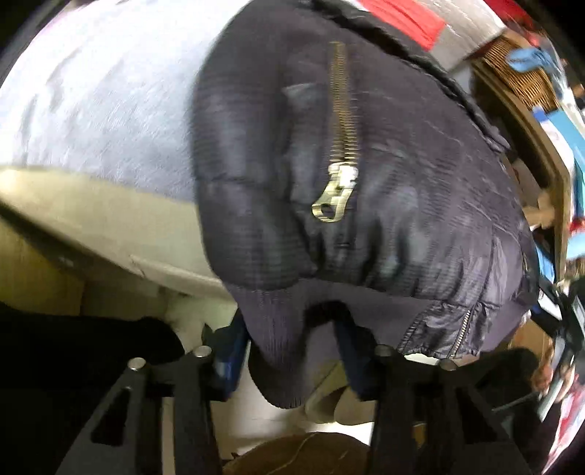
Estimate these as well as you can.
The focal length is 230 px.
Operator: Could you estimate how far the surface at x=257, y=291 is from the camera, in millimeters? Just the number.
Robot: 76
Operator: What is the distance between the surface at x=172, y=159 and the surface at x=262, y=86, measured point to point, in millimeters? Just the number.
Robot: 52
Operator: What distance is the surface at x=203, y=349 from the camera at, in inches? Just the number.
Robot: 2.9
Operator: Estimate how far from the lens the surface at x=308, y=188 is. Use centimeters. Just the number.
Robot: 8.7
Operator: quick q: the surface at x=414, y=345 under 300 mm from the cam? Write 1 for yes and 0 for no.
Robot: 1
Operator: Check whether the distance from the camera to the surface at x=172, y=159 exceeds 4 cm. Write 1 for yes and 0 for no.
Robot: 1
